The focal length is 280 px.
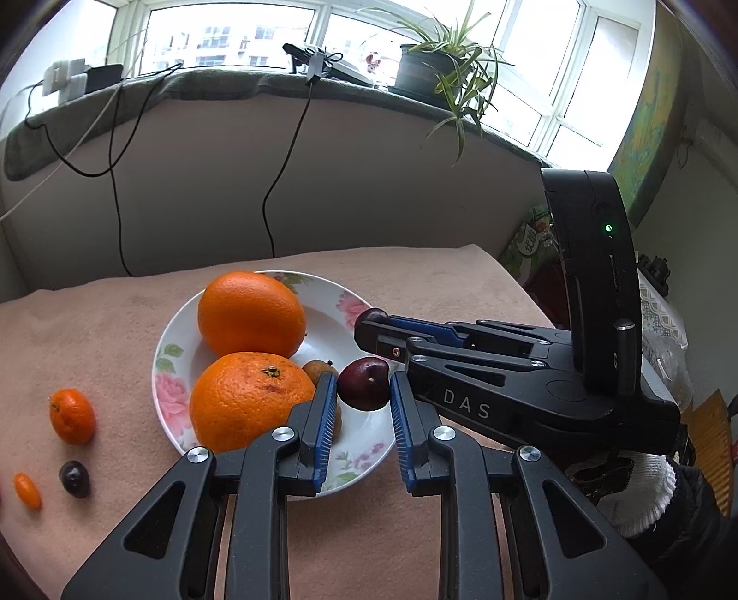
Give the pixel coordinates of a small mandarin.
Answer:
(73, 417)

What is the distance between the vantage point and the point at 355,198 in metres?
0.44

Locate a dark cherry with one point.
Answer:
(74, 479)

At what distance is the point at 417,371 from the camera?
110mm

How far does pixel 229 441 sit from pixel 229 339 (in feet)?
0.22

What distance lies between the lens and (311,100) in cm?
29.6

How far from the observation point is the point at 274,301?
17.2 cm

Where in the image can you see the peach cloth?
[92, 333]

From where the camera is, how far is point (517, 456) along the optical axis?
6.4 centimetres

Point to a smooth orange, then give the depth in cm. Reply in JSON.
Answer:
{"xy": [252, 314], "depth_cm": 16.2}

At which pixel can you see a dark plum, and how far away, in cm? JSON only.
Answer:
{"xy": [365, 383], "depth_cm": 11.2}

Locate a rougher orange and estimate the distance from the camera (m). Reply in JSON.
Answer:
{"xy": [252, 402], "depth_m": 0.117}

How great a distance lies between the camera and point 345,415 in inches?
7.34

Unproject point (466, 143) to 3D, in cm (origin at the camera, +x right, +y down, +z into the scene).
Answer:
(19.1, -30.7, 44.4)

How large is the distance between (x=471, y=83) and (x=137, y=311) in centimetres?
46.5

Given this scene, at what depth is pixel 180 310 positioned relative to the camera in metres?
0.18

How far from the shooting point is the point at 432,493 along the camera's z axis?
2.56 inches

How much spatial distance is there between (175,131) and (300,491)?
0.38 meters

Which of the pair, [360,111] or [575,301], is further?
[360,111]

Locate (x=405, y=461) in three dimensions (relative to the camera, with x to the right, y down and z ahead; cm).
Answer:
(1.2, 4.4, 7.2)

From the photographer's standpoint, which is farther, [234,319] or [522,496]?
[234,319]

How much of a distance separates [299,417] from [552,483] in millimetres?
80

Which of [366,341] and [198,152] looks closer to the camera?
[366,341]
